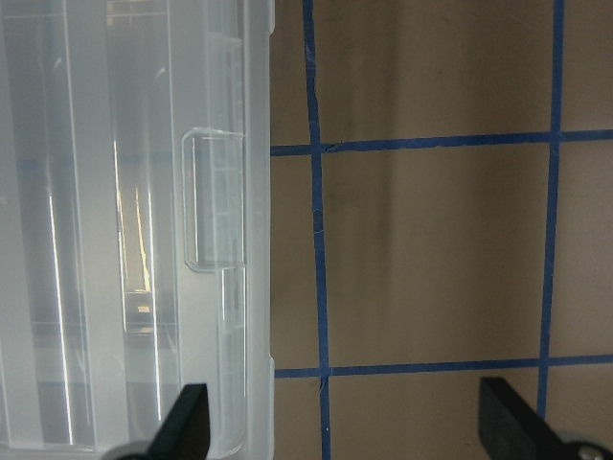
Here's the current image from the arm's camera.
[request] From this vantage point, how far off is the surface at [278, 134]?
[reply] 0.441 metres
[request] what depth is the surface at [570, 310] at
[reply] 0.471 metres
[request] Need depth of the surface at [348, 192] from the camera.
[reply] 0.451 metres
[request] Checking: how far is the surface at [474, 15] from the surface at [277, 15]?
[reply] 0.187 metres
